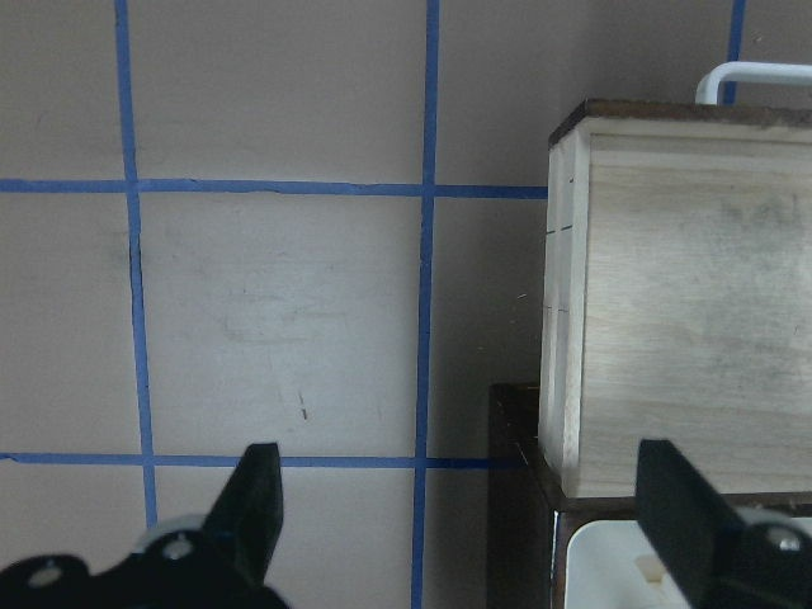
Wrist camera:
Operator: What's the along-axis gap between the gripper tips and the white bar handle? Reply in plain English.
Robot: 22 centimetres in the pointing direction.
Operator: Does the white bar handle lie left or right of the jaws? Reply in plain English.
Robot: Right, as far as I can tell.
Operator: What is the up/down distance the TCP must travel in the tool frame to align with the white bar handle? Reply in plain English.
Robot: Jog 13 centimetres up.
